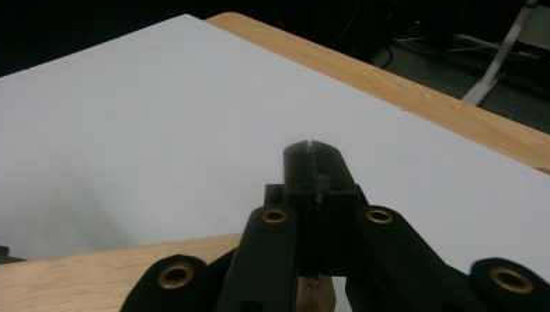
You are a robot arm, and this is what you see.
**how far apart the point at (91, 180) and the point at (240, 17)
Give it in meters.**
About 0.41 meters.

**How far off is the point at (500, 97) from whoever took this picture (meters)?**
About 1.38 meters.

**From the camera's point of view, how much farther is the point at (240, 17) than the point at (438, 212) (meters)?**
About 0.31 meters.

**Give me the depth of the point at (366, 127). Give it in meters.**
About 0.31 meters.

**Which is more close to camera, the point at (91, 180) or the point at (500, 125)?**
The point at (91, 180).

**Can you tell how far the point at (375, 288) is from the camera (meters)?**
About 0.06 meters.

